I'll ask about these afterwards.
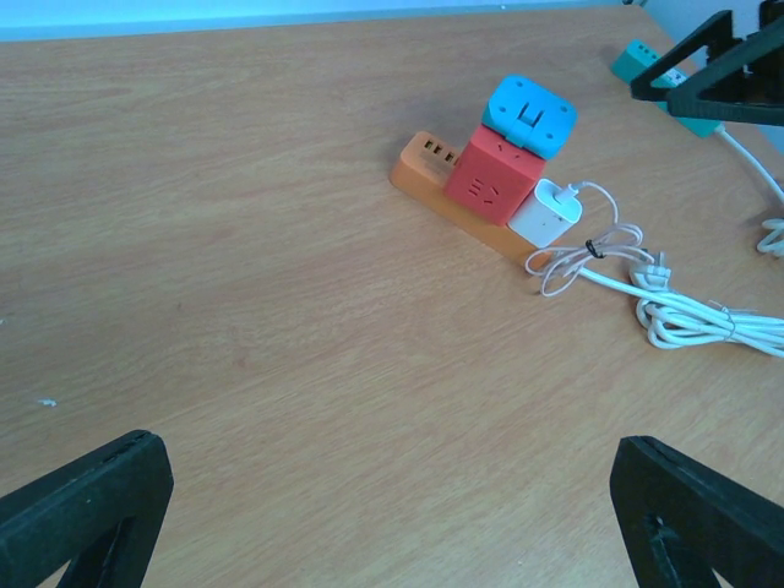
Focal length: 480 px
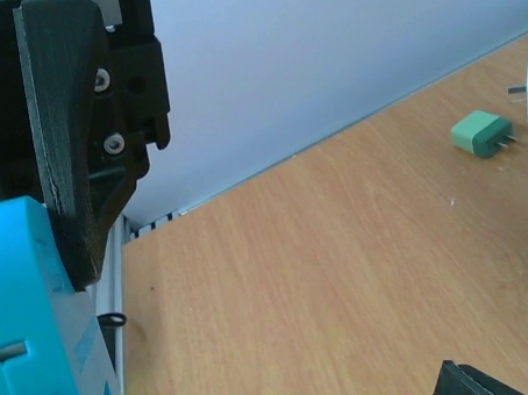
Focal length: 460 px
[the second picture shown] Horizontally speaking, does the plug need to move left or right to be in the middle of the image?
left
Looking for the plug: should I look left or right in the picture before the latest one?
right
